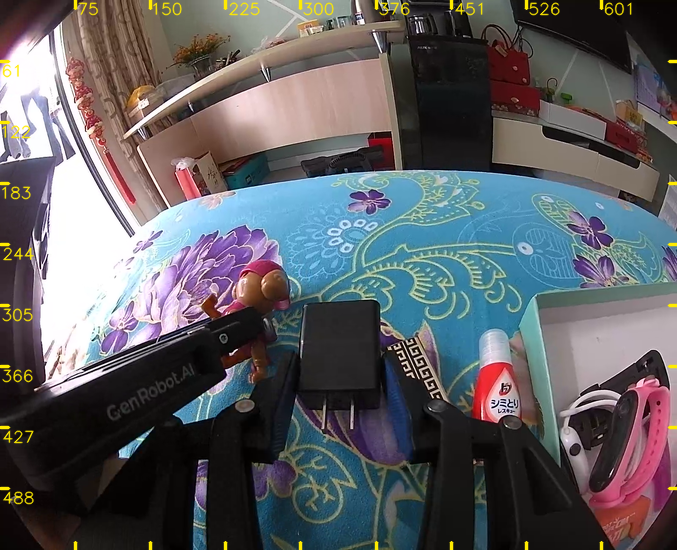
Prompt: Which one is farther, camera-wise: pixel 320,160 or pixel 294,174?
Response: Farther: pixel 294,174

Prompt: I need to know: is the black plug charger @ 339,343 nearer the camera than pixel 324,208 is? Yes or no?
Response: yes

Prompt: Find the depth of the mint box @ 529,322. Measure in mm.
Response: 119 mm or so.

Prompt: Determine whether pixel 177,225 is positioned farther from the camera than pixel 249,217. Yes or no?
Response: yes

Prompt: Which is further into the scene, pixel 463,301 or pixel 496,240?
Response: I think pixel 496,240.

